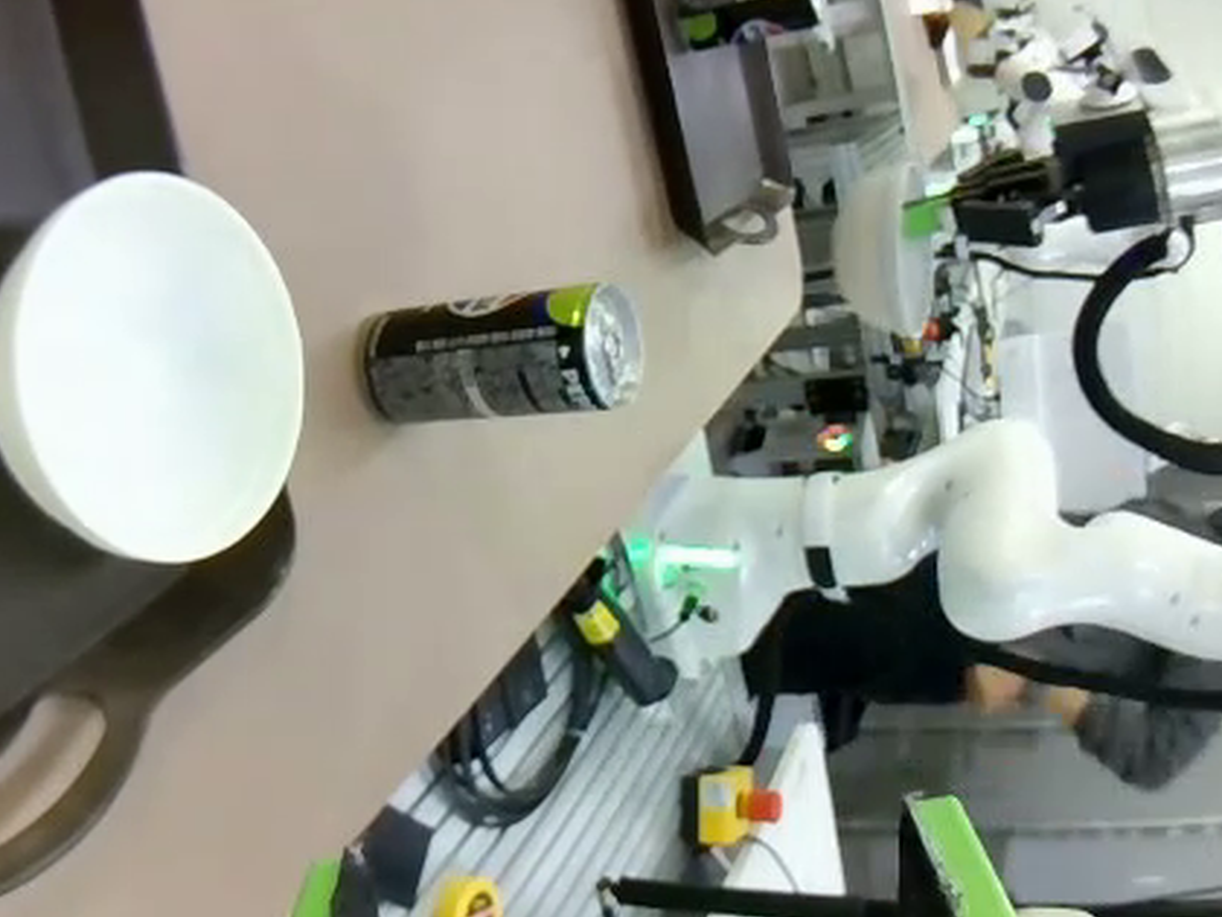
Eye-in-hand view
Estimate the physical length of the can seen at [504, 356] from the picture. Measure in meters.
about 0.123 meters
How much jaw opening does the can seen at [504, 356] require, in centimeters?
about 4.9 centimeters
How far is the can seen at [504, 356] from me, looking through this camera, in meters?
about 0.413 meters
